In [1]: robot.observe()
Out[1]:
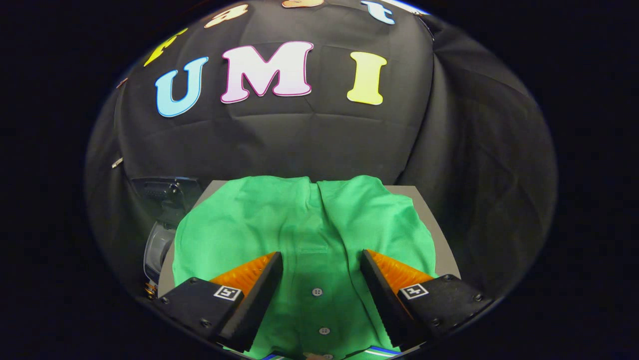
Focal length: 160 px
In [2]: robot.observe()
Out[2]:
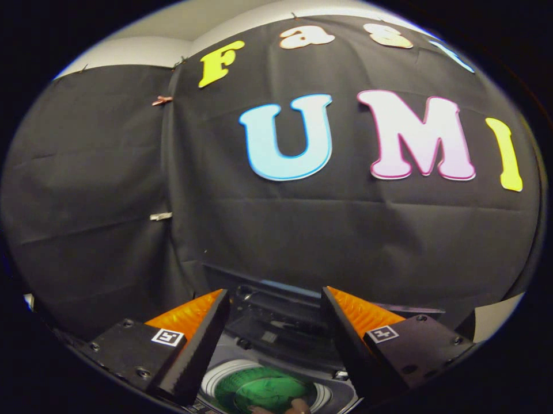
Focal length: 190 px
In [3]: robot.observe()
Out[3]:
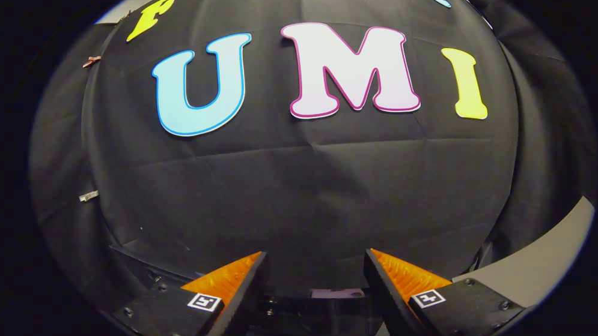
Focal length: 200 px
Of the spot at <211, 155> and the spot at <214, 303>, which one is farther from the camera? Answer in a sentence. The spot at <211, 155> sits farther back.
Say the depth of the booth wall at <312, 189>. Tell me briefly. Somewhere near 49.6 cm.
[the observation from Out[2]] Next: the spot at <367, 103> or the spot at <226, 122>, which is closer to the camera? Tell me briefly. Should be the spot at <367, 103>.
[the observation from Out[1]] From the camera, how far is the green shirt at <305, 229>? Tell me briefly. Approximately 16.7 cm.
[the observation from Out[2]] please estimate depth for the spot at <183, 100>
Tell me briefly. Roughly 75.6 cm.
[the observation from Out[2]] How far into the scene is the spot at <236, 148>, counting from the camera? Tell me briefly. 64.8 cm, roughly.
